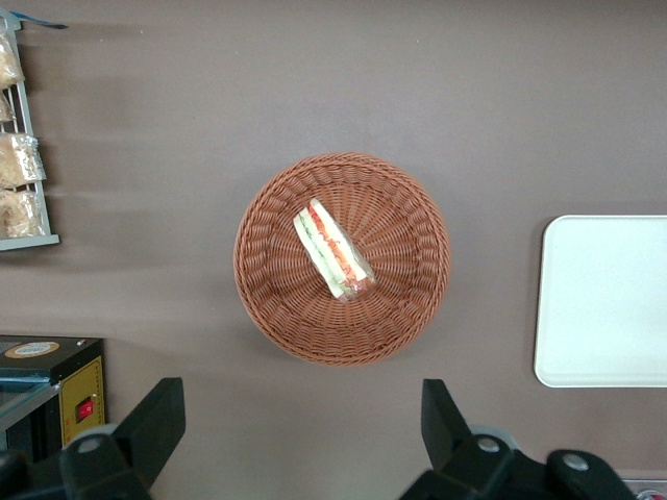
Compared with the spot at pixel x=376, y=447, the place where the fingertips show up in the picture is higher.
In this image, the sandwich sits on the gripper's right.
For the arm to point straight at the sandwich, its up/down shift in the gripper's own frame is 0.2 cm up.
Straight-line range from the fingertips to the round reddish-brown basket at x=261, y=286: 42.7 cm.
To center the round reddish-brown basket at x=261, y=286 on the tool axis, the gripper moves 9.3 cm left and 6.2 cm down.
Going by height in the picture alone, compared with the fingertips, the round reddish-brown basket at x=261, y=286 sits higher.
